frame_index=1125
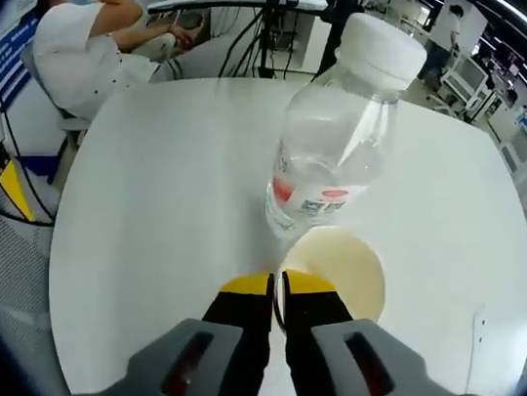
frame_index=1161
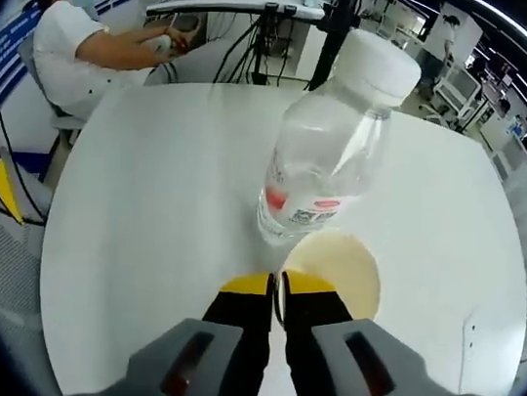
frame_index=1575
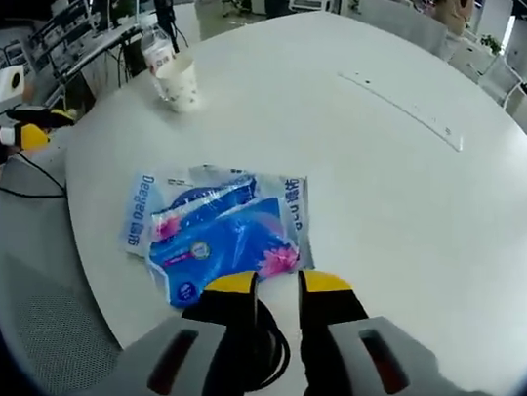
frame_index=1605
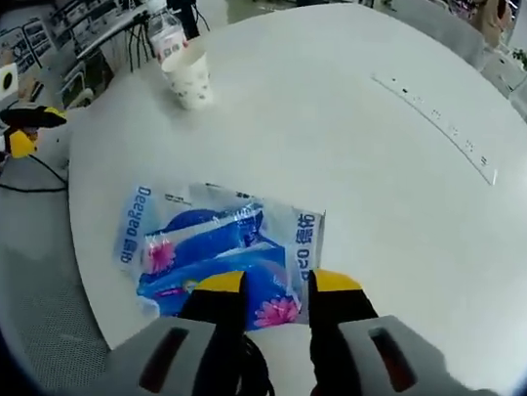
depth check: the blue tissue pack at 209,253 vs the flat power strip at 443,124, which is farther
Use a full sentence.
Of the blue tissue pack at 209,253 and the flat power strip at 443,124, the more distant from the viewpoint is the flat power strip.
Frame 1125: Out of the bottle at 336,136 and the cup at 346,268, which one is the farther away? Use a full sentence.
Of the bottle at 336,136 and the cup at 346,268, the one with the larger depth is the cup.
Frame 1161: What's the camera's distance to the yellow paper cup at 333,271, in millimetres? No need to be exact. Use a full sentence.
Relative to the camera, the yellow paper cup at 333,271 sits at a depth of 117 millimeters.
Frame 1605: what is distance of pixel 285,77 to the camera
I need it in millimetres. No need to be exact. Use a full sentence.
Measured from the camera, pixel 285,77 is 295 millimeters away.
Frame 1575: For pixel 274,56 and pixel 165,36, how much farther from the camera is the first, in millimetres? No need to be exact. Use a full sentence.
How much farther pixel 274,56 is than pixel 165,36 from the camera: 157 millimeters.
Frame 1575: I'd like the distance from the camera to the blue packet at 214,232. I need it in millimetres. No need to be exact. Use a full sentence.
By my estimate, the blue packet at 214,232 is 184 millimeters from the camera.
